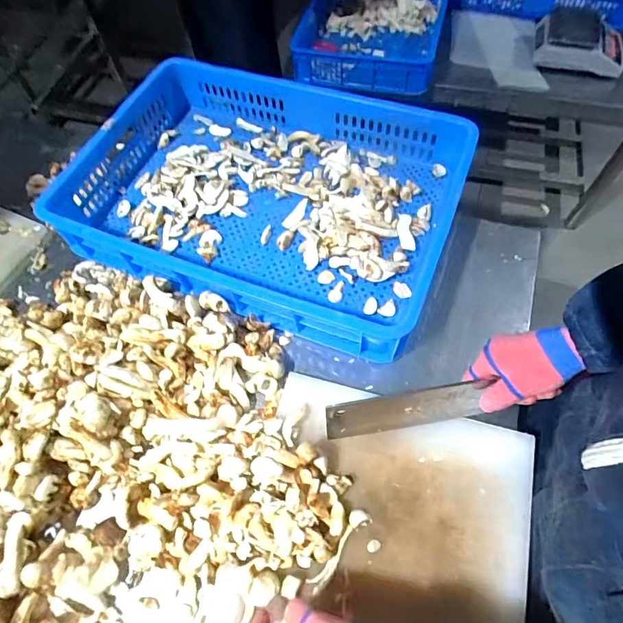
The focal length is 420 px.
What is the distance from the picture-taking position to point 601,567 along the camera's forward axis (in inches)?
12.89

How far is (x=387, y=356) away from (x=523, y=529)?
24.9cm

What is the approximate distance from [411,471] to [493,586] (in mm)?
137

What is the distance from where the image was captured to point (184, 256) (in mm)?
682

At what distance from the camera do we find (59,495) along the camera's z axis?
50.7 cm

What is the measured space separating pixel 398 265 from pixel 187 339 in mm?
318

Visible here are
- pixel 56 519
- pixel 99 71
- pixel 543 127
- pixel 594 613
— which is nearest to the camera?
pixel 594 613

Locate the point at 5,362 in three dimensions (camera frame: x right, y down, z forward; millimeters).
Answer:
(-438, 73, 597)

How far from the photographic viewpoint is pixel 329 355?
593mm

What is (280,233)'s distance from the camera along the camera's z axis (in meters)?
0.69

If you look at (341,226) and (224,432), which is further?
(341,226)

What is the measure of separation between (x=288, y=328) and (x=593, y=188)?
1388 mm

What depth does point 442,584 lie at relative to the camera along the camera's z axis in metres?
0.45

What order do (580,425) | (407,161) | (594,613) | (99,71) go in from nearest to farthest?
(594,613)
(580,425)
(407,161)
(99,71)

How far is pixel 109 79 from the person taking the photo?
2106mm

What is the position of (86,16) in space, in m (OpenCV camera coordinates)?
(-0.945, -1.238, 1.752)

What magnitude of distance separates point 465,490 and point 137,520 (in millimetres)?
386

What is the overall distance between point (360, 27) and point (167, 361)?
1527mm

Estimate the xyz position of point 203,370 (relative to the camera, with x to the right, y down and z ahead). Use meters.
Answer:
(-0.151, 0.083, 0.582)

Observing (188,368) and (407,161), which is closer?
(188,368)

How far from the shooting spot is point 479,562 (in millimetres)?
454

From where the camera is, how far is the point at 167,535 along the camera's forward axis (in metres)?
0.48
